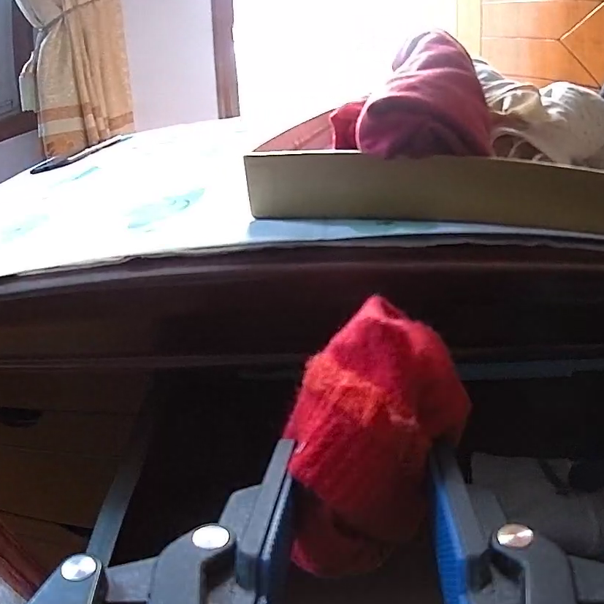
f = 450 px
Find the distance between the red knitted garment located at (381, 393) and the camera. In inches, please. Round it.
It's about 4in away.
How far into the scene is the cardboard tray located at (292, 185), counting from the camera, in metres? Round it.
Depth: 0.18m.
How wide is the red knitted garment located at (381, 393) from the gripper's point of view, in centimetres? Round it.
About 3cm across.
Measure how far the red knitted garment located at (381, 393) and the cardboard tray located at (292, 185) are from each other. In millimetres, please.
About 123mm apart.
